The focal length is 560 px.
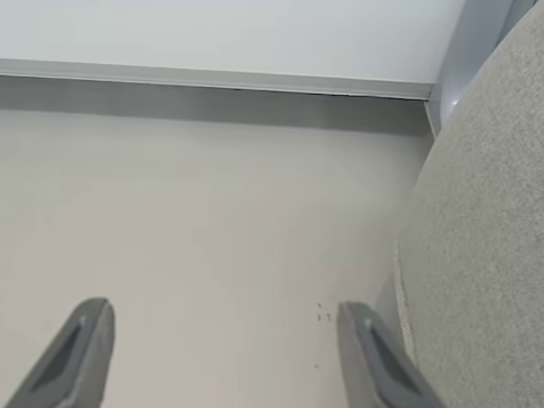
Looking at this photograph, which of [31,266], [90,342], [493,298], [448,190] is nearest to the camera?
[90,342]

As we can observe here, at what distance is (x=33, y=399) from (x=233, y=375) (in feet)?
1.278

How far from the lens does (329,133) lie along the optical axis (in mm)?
675

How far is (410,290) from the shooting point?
368mm

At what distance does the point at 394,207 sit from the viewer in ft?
1.976

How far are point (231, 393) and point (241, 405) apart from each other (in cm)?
1.3

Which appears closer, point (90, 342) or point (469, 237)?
point (90, 342)

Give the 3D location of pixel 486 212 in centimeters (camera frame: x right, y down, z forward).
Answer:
(10.0, 0.5, 28.0)

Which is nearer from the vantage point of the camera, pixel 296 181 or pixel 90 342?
pixel 90 342

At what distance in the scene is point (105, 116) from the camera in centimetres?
66.2

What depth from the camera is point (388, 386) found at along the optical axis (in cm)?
8.5

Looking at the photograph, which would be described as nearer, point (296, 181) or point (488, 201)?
point (488, 201)

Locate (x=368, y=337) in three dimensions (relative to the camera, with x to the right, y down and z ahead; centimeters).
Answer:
(1.7, 2.3, 9.8)

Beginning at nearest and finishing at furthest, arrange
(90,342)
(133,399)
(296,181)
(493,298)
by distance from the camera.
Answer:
(90,342), (493,298), (133,399), (296,181)

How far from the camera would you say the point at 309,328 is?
49.1cm

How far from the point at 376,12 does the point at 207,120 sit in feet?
0.708

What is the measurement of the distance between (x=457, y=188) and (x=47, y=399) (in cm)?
27.6

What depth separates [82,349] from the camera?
0.292ft

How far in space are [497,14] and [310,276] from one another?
29.8 cm

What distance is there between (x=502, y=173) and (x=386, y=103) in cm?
45.9

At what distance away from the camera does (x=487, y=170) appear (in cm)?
28.7

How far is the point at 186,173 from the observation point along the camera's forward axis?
60.9cm

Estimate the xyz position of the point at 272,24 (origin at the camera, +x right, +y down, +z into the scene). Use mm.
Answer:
(-1, -175, 581)
